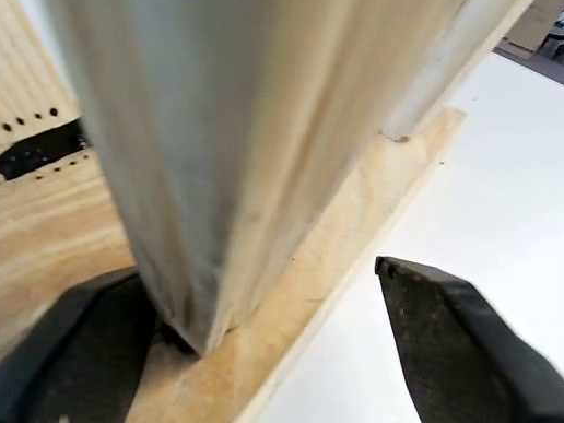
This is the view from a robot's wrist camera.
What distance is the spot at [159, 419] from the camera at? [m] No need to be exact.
about 0.08m

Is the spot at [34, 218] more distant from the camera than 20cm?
no

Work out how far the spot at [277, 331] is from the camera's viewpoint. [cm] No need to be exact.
about 10cm

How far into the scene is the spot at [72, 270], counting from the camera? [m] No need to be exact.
about 0.10m

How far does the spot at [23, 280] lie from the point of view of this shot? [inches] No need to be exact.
about 4in

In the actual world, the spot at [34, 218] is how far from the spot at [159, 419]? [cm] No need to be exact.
about 8cm

